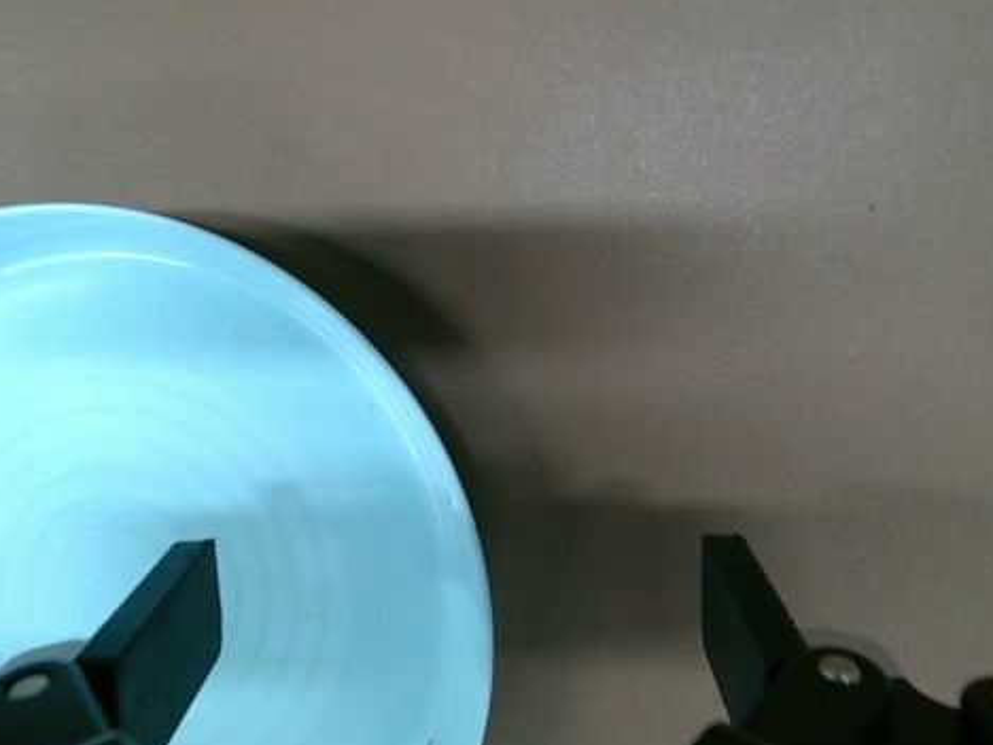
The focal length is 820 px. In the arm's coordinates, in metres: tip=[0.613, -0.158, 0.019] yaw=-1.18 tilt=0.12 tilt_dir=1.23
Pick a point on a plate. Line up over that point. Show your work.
Plate: at (77, 389)
Spot straight below the gripper: (472, 521)
Offset right in the image ≈ -0.094 m
Offset up in the image ≈ 0.028 m
Image right, in the arm's axes = (cos(yaw), sin(yaw)) = (cos(-1.18), sin(-1.18)) = (0.381, -0.925)
Image up, in the arm's axes = (-sin(yaw), cos(yaw)) = (0.925, 0.381)
Move = offset right * image right + offset up * image up = -0.094 * (0.381, -0.925) + 0.028 * (0.925, 0.381) = (-0.010, 0.098) m
Goal = tip + move = (0.613, -0.158) + (-0.010, 0.098) = (0.603, -0.060) m
Length of the move = sqrt((-0.010)^2 + 0.098^2) = 0.099 m
Lined up before moving (within 0.02 m)? 0.099 >= 0.02, so no
